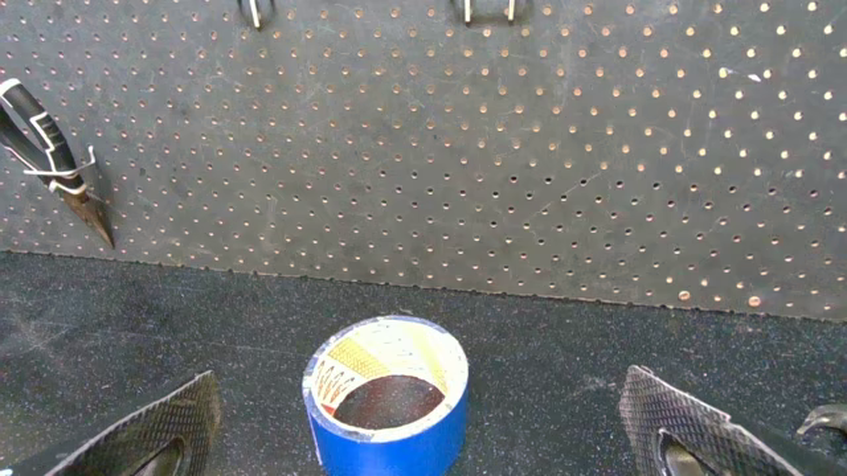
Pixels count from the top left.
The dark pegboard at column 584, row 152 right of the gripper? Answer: yes
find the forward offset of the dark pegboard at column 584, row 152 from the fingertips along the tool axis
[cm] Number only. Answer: 23.5
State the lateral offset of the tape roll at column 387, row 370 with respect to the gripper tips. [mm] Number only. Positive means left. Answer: +25
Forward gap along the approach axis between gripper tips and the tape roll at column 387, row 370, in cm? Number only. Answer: 13.8
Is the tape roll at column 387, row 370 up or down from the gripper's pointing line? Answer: down
